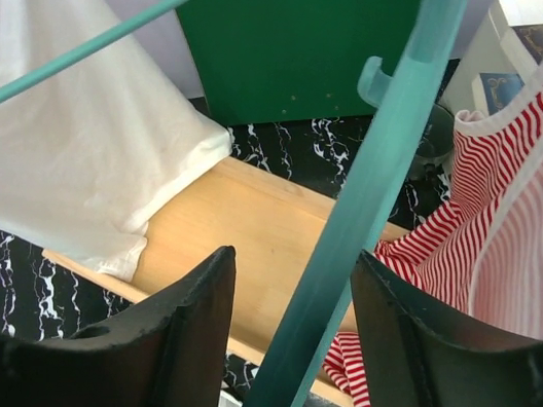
Pick the nearer of pixel (59, 75) and pixel (139, 258).
pixel (59, 75)
